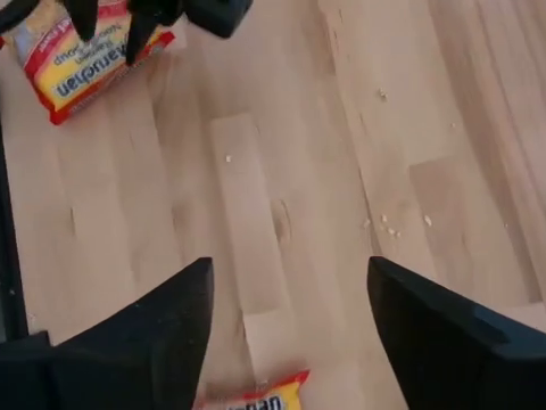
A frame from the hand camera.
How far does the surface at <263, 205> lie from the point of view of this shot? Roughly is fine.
Around 14 inches.
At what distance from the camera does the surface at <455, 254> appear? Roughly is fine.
14 inches from the camera.
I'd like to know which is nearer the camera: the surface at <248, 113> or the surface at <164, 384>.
The surface at <164, 384> is nearer.
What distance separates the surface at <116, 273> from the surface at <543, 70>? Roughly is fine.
18 inches
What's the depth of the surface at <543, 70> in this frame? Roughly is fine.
Approximately 15 inches.
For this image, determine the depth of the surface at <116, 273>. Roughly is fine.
About 13 inches.
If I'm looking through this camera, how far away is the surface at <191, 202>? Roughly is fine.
It's roughly 14 inches from the lens.
